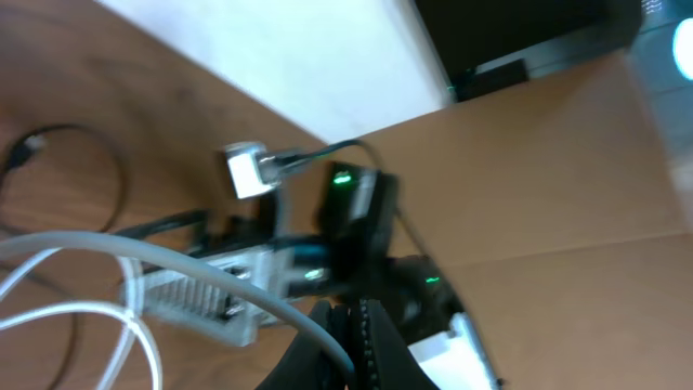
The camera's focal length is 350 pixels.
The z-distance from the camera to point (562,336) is 73.9 centimetres.
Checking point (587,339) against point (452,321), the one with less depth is point (452,321).
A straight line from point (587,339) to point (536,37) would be 68.4 centimetres long.
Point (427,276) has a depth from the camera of 29.7 centimetres.
